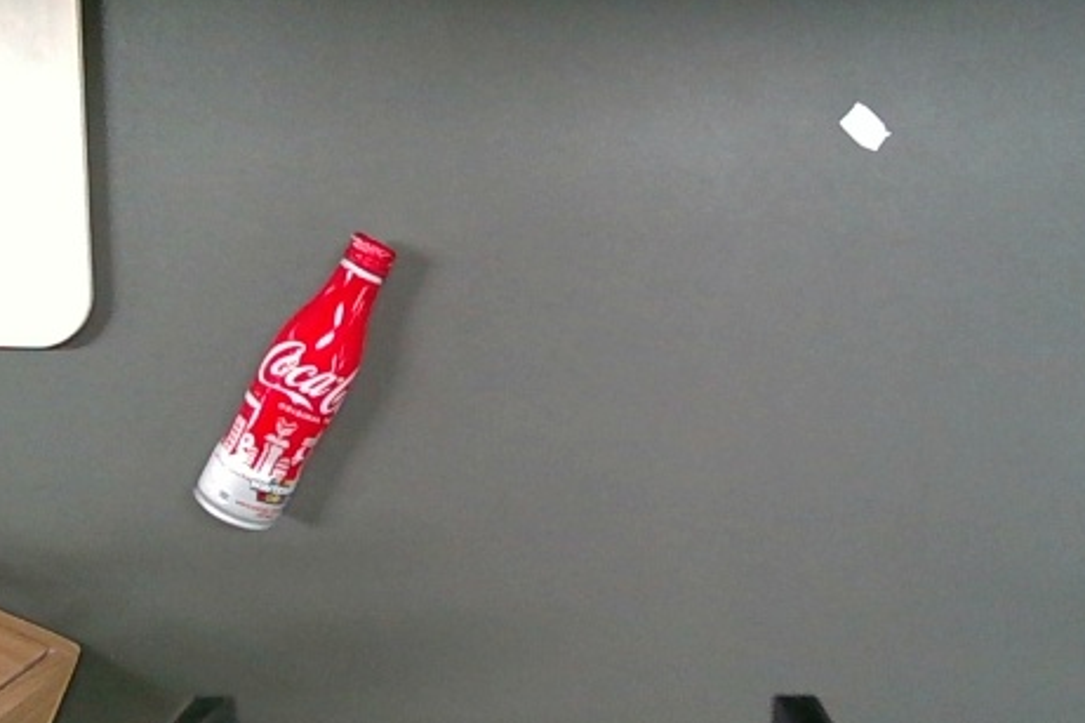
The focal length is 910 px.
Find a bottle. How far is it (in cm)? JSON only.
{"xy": [309, 370], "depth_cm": 52.4}
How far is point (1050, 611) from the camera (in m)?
0.603
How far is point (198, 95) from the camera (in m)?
0.548
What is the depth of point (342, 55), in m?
0.546
